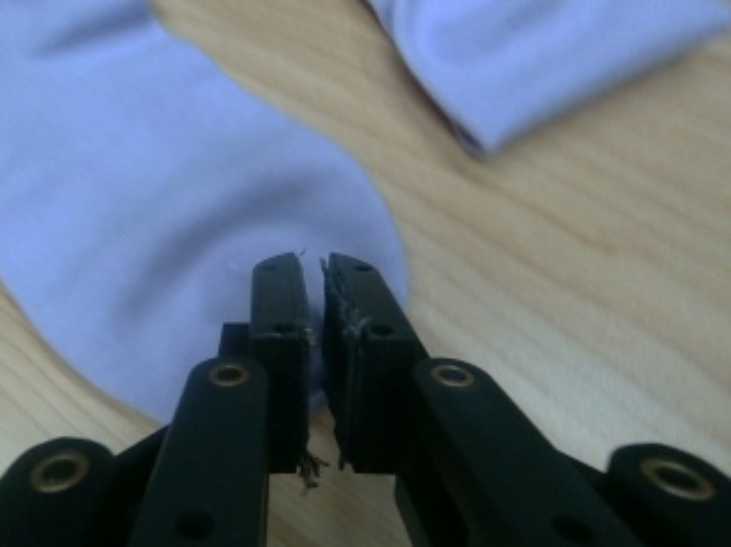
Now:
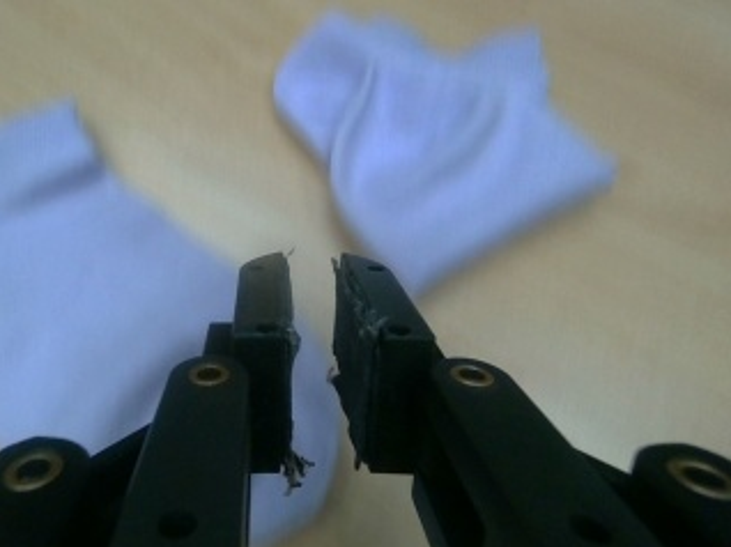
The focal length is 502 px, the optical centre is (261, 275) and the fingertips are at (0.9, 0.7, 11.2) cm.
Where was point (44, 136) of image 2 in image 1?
out of view
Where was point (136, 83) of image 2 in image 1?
out of view
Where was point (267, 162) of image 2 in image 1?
[322, 16]
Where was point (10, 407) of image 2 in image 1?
[28, 266]
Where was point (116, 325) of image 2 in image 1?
[153, 186]
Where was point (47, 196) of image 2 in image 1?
[84, 43]
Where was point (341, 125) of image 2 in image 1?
out of view
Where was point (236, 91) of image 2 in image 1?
out of view
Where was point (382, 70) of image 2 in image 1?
out of view
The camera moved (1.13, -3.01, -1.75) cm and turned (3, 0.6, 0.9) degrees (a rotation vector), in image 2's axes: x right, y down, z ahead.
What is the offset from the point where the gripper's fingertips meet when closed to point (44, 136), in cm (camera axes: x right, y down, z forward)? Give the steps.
In image 1: out of view, so can't triangulate
Estimated depth ~ 16.7 cm
Right of the camera = (x - centre x) * depth / focal length = (44 - 261) * 16.7 / 502 = -7.2 cm
Down from the camera = (y - centre y) * depth / focal length = (136 - 275) * 16.7 / 502 = -4.6 cm
Offset = (right, down, depth) - fingertips = (-7.2, -4.6, 16.7) - (0.9, 0.7, 11.2) = (-8.1, -5.3, 5.5) cm
Between the fingers? no
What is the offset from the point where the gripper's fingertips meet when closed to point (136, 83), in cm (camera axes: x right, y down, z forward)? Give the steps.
In image 1: out of view, so can't triangulate
Estimated depth ~ 19.6 cm
Right of the camera = (x - centre x) * depth / focal length = (136 - 261) * 19.6 / 502 = -4.9 cm
Down from the camera = (y - centre y) * depth / focal length = (83 - 275) * 19.6 / 502 = -7.5 cm
Offset = (right, down, depth) - fingertips = (-4.9, -7.5, 19.6) - (0.9, 0.7, 11.2) = (-5.8, -8.2, 8.4) cm
Between the fingers? no
